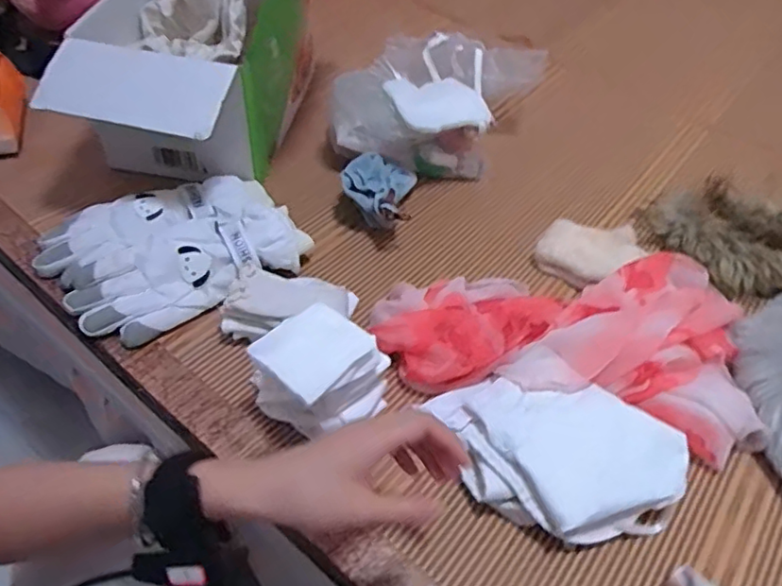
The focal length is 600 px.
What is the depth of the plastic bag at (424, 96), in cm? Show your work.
Opposite edges: (333, 82), (539, 82)
Real size ≈ 29.5 cm
Size in pixels = 539 - 333 = 206 px
Depth = focal length × real size / size in pixels = 600 × 29.5 / 206 = 85.9 cm
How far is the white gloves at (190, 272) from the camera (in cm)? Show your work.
Opposite edges: (63, 307), (282, 206)
Real size ≈ 27.2 cm
Size in pixels = √((282 - 63)² + (307 - 206)²) = 241 px
Depth = focal length × real size / size in pixels = 600 × 27.2 / 241 = 67.7 cm
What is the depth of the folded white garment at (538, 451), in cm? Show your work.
Opposite edges: (422, 405), (665, 526)
Real size ≈ 24.2 cm
Size in pixels = √((665 - 422)² + (526 - 405)²) = 271 px
Depth = focal length × real size / size in pixels = 600 × 24.2 / 271 = 53.6 cm
